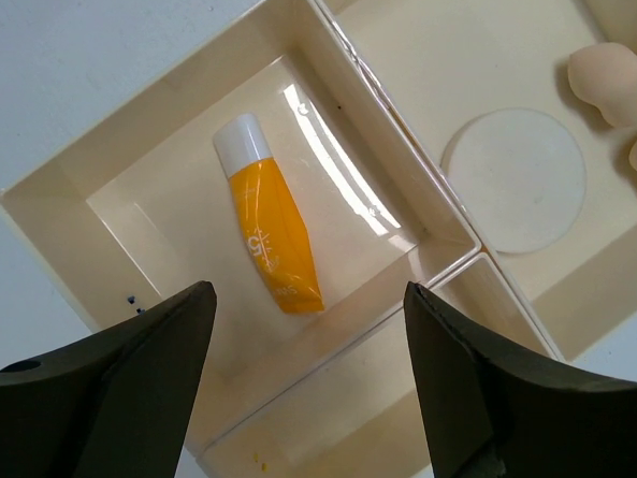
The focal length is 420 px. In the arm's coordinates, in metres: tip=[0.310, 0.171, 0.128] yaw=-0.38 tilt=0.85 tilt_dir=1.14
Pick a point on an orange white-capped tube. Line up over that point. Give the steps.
Orange white-capped tube: at (275, 233)
Spot straight below the gripper: (305, 270)
Gap right in the picture ≈ -0.016 m
Gap up in the picture ≈ 0.019 m
Picture right, in the arm's axes = (cos(yaw), sin(yaw)) = (cos(-0.38), sin(-0.38)) = (0.929, -0.371)
Picture up, in the arm's axes = (-sin(yaw), cos(yaw)) = (0.371, 0.929)
Move = gap right × picture right + gap up × picture up = -0.016 × (0.929, -0.371) + 0.019 × (0.371, 0.929) = (-0.008, 0.024) m
Goal = tip + move = (0.310, 0.171) + (-0.008, 0.024) = (0.302, 0.195) m
Length of the move = √((-0.008)² + 0.024²) = 0.025 m
Lined up already (within 0.02 m)? 0.025 ≥ 0.02, so no
